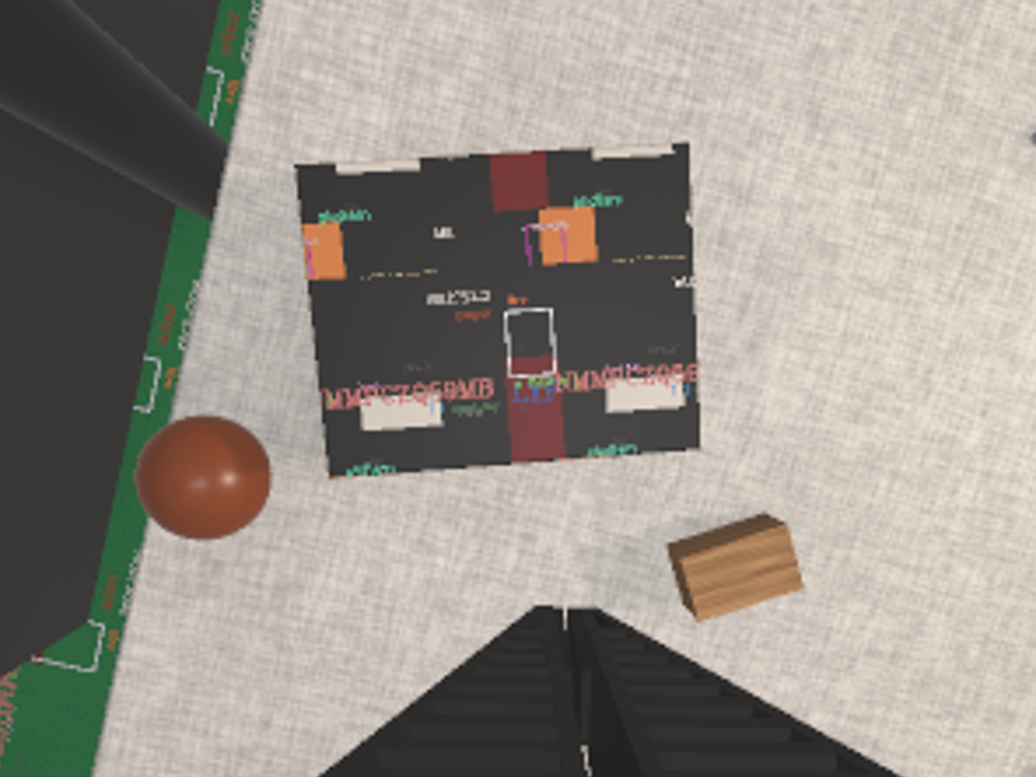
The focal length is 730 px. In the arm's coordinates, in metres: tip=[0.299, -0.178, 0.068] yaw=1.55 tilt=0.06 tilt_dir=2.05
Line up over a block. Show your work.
Block: pixel (736, 565)
Spot straight below the gripper: (526, 515)
Gap right in the picture ≈ 0.075 m
Gap up in the picture ≈ -0.014 m
Picture right, in the arm's axes = (cos(yaw), sin(yaw)) = (cos(1.55), sin(1.55)) = (0.021, 1.000)
Picture up, in the arm's axes = (-sin(yaw), cos(yaw)) = (-1.000, 0.021)
Move = gap right × picture right + gap up × picture up = 0.075 × (0.021, 1.000) + (-0.014) × (-1.000, 0.021) = (0.016, 0.075) m
Goal = tip + move = (0.299, -0.178) + (0.016, 0.075) = (0.315, -0.103) m
Length of the move = √(0.016² + 0.075²) = 0.077 m
Lined up before the move (within 0.02 m)? 0.077 ≥ 0.02, so no
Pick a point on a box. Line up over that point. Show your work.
Box: pixel (502, 306)
Spot straight below the gripper: (526, 515)
Gap right in the picture ≈ -0.012 m
Gap up in the picture ≈ 0.074 m
Picture right, in the arm's axes = (cos(yaw), sin(yaw)) = (cos(1.55), sin(1.55)) = (0.021, 1.000)
Picture up, in the arm's axes = (-sin(yaw), cos(yaw)) = (-1.000, 0.021)
Move = gap right × picture right + gap up × picture up = -0.012 × (0.021, 1.000) + 0.074 × (-1.000, 0.021) = (-0.074, -0.010) m
Goal = tip + move = (0.299, -0.178) + (-0.074, -0.010) = (0.225, -0.188) m
Length of the move = √((-0.074)² + (-0.010)²) = 0.075 m
Lined up before the move (within 0.02 m)? 0.075 ≥ 0.02, so no
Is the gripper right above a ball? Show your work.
Ball: pixel (204, 477)
Spot straight below the gripper: (526, 515)
Gap right in the picture ≈ -0.104 m
Gap up in the picture ≈ 0.020 m
Picture right, in the arm's axes = (cos(yaw), sin(yaw)) = (cos(1.55), sin(1.55)) = (0.021, 1.000)
Picture up, in the arm's axes = (-sin(yaw), cos(yaw)) = (-1.000, 0.021)
Move = gap right × picture right + gap up × picture up = -0.104 × (0.021, 1.000) + 0.020 × (-1.000, 0.021) = (-0.022, -0.104) m
Goal = tip + move = (0.299, -0.178) + (-0.022, -0.104) = (0.277, -0.282) m
Length of the move = √((-0.022)² + (-0.104)²) = 0.106 m
Lined up (within 0.02 m)? 0.106 ≥ 0.02, so no
